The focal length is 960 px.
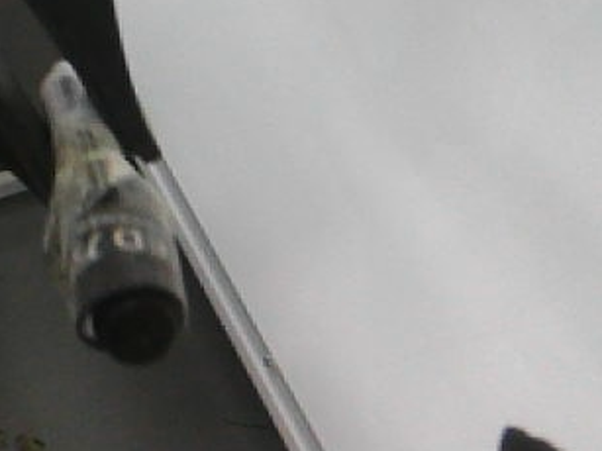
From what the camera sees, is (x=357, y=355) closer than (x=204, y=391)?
Yes

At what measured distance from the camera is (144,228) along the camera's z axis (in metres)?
0.168

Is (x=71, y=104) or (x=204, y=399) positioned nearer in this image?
(x=71, y=104)

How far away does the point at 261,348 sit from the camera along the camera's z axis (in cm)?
45.4

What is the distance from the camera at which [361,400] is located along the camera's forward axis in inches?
16.08

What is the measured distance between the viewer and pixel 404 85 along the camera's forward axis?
0.401 meters

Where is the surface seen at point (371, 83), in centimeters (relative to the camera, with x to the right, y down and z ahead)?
(2.9, -5.9, 41.2)

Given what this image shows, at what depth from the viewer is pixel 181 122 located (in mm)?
487

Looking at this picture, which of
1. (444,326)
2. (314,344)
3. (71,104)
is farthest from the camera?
(314,344)

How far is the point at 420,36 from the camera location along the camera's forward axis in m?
0.398

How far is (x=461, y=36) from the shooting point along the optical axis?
386 mm

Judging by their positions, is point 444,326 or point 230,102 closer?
point 444,326

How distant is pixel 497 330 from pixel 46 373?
85.2 cm

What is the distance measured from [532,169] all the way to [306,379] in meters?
0.138

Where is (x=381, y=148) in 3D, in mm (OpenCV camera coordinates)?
(33, -32, 407)

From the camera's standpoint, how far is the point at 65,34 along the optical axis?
194 millimetres

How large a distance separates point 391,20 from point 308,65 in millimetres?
44

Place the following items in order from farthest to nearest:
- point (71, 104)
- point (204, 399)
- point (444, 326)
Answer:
1. point (204, 399)
2. point (444, 326)
3. point (71, 104)

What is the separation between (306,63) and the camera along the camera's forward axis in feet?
1.428

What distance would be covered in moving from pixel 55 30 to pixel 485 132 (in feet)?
0.715

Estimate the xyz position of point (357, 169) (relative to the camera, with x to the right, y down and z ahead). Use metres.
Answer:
(0.024, -0.023, 0.414)

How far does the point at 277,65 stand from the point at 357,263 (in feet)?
0.334

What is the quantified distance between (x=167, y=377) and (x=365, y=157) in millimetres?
765
